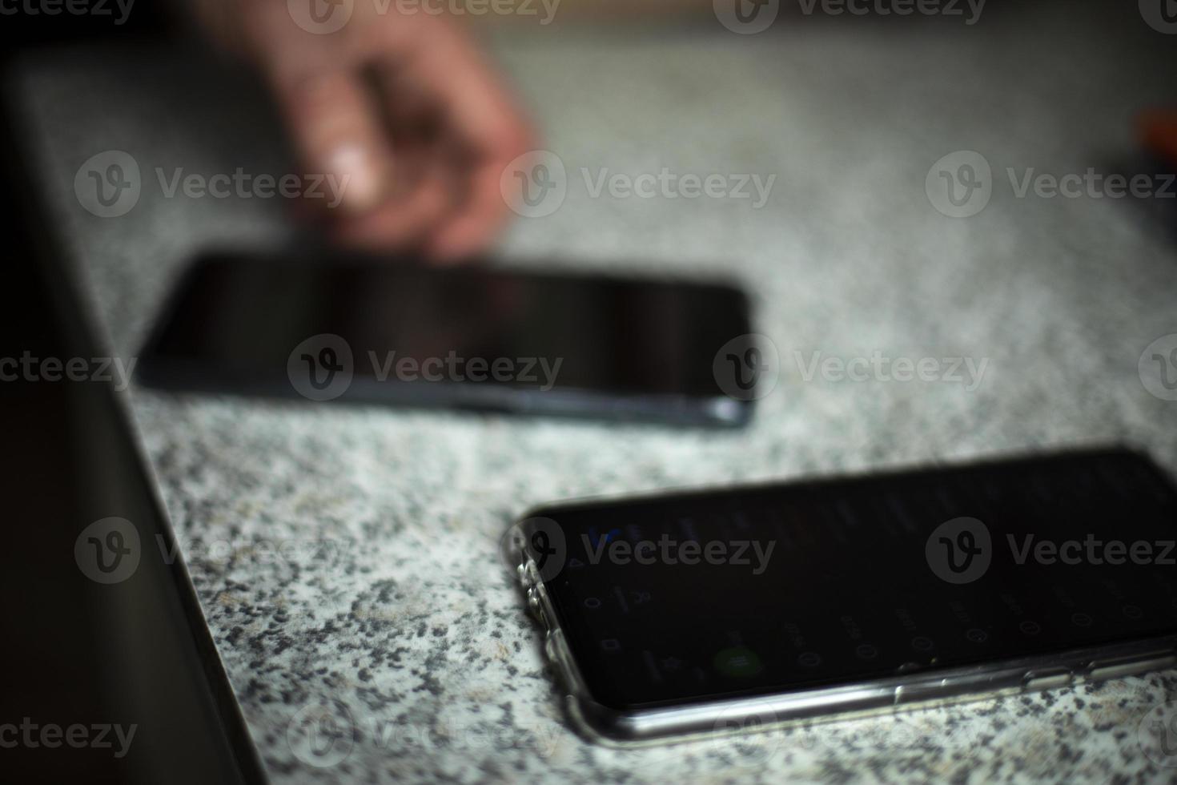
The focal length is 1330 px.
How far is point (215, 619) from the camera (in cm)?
26.9
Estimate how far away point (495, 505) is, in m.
0.297
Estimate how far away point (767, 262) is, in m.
0.382
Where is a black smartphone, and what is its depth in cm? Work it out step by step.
Location: (455, 336)
Edge pixels: (158, 323), (761, 356)
Apparent size = √((761 − 158)² + (356 − 323)²) = 604 px
Real size ≈ 14.8 cm
Distance from the camera = focal length × real size ÷ apparent size = 1330 × 14.8 ÷ 604 = 32.6 cm
